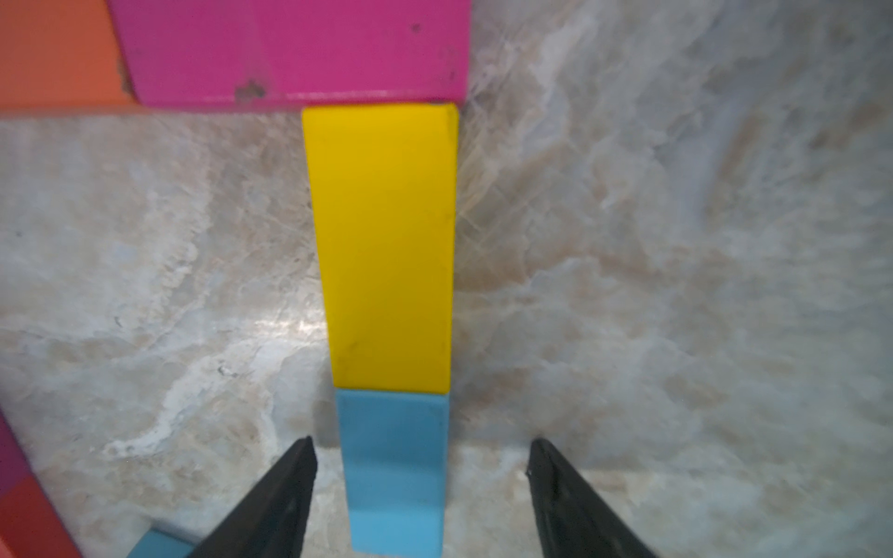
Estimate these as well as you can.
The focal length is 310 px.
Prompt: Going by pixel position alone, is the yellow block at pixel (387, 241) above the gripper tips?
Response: Yes.

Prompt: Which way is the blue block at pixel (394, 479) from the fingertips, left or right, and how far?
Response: Roughly 1.0 cm to the left for the blue block at pixel (394, 479).

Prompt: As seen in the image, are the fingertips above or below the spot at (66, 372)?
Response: The fingertips appear below the spot at (66, 372) in the image.

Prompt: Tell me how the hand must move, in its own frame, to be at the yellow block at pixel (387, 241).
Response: The yellow block at pixel (387, 241) is 0.9 cm to the left, 6.5 cm up and 0.0 cm back.

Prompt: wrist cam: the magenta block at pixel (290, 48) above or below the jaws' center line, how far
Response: 9.7 cm up in the tool frame.

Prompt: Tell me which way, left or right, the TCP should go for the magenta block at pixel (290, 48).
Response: Left!

